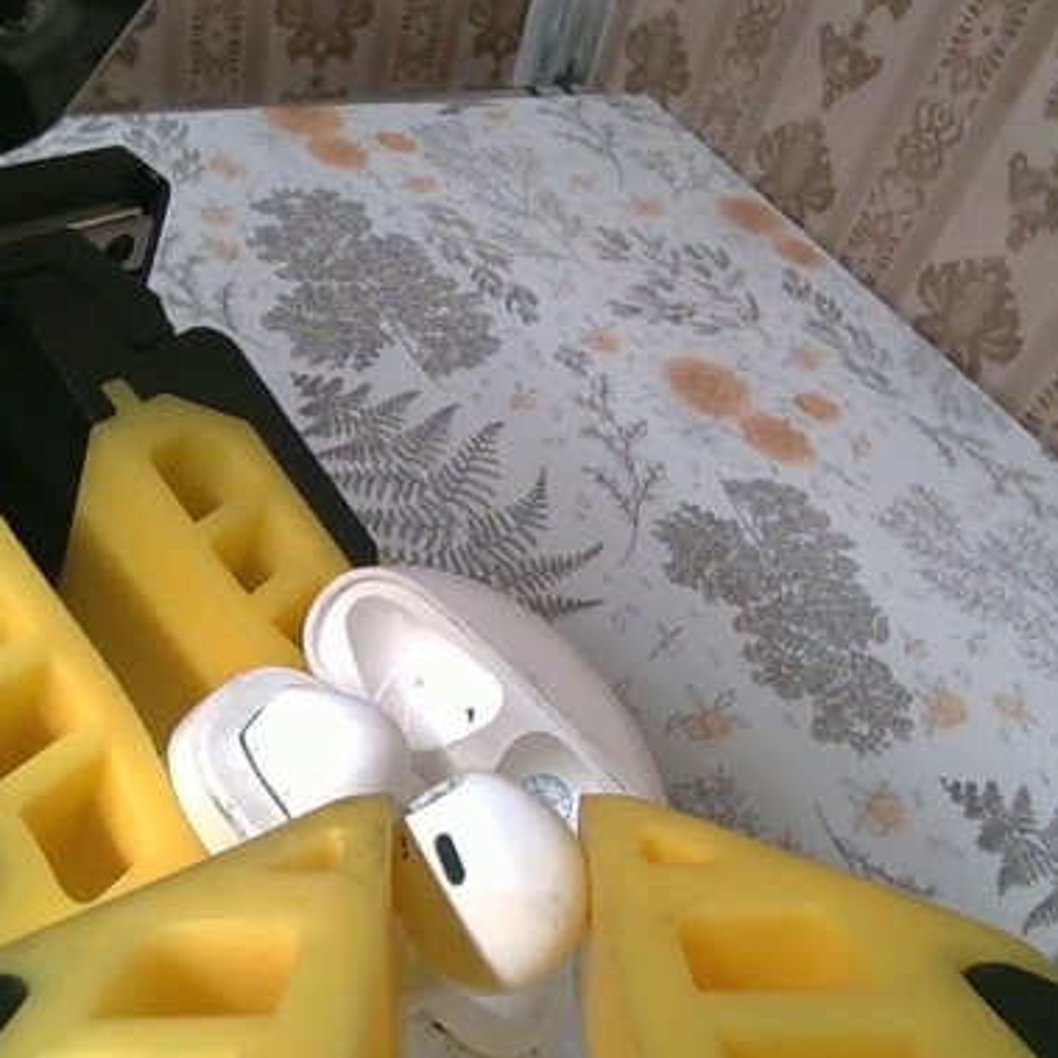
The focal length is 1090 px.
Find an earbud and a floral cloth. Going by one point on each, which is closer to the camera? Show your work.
Earbud: pixel (489, 877), depth ≈ 8.0 cm
Floral cloth: pixel (584, 381), depth ≈ 49.5 cm
Compare the depths: 8.0 < 49.5
Closer: earbud
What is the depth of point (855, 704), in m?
0.388
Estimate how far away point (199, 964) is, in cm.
7.2
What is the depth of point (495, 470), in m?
0.438
